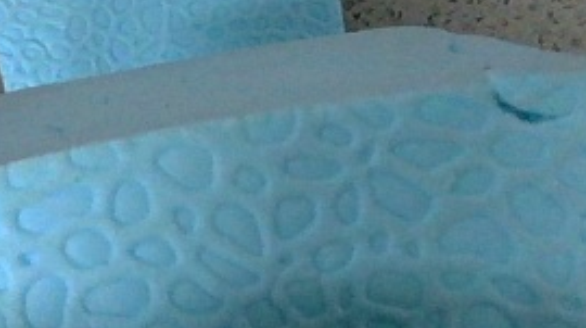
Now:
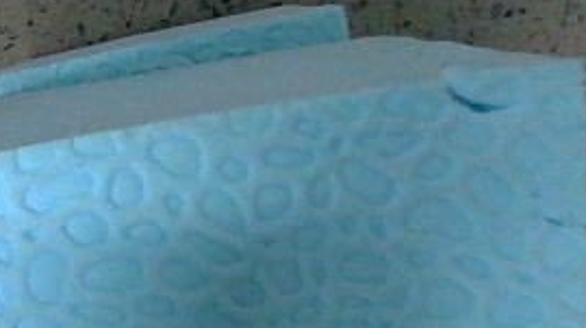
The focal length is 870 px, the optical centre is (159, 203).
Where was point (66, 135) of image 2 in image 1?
moved
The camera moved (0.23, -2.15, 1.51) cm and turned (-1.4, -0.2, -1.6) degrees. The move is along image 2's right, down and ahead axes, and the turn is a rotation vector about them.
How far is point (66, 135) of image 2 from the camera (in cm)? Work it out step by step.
Same point in image 1: it moved, so can't triangulate
Depth by eye ≈ 7.2 cm
